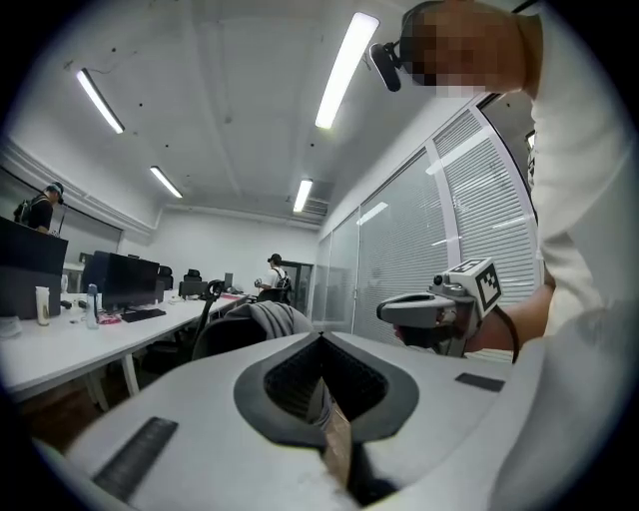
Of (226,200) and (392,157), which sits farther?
(226,200)

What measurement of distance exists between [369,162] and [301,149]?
152.7cm

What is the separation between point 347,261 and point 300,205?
187.3 cm

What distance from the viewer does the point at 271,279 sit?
2.486 meters

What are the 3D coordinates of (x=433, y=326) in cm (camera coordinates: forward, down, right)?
(15.5, 9.2, 14.4)

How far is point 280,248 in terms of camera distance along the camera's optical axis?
4692 mm

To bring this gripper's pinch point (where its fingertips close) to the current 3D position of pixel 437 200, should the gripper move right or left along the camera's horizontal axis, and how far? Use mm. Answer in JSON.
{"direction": "right", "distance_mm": 905}

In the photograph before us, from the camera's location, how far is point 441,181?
2.994 feet

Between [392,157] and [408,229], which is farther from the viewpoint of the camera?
[392,157]

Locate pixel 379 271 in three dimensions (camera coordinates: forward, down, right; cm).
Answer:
(163.1, 18.9, 66.6)

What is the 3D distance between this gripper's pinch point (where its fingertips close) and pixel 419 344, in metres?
0.175

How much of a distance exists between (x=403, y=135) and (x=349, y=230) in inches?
64.70

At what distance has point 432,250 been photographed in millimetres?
997

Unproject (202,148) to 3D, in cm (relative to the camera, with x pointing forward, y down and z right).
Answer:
(234.6, -233.8, -258.3)

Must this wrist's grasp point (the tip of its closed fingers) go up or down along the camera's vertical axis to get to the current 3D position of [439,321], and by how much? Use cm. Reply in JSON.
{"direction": "down", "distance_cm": 3.4}

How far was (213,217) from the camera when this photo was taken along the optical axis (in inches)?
161.85

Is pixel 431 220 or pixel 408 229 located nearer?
pixel 431 220

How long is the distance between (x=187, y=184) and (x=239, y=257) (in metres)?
2.889

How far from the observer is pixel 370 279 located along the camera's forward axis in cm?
177.9

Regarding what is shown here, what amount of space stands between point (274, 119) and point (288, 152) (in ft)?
2.635

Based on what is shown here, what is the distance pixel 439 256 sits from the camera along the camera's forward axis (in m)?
0.929

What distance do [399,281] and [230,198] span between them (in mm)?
5158

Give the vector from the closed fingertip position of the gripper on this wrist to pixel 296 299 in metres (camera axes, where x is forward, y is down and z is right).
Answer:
(4.812, 1.455, -0.849)

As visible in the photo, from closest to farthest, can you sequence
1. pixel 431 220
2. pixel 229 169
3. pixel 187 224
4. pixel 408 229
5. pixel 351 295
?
1. pixel 431 220
2. pixel 408 229
3. pixel 351 295
4. pixel 229 169
5. pixel 187 224

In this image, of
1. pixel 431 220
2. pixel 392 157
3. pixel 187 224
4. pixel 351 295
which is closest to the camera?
pixel 431 220

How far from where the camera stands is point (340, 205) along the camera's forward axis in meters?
3.152

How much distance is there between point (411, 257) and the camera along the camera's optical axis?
1.203 metres
